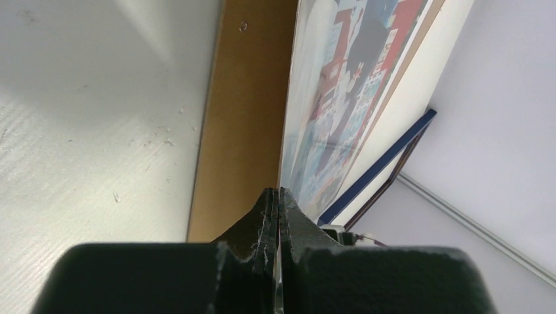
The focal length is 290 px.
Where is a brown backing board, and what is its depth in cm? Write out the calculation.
Location: (238, 166)
Endpoints: (205, 115), (282, 126)
Size in the image = sqrt((282 - 205)^2 + (126 - 115)^2) = 78 px
Real size ≈ 4.2 cm
Depth = focal length * real size / size in the image = 290 * 4.2 / 78 = 15.6 cm
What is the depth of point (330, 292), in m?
0.030
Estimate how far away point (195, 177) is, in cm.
18.2
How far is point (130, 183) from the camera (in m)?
0.150
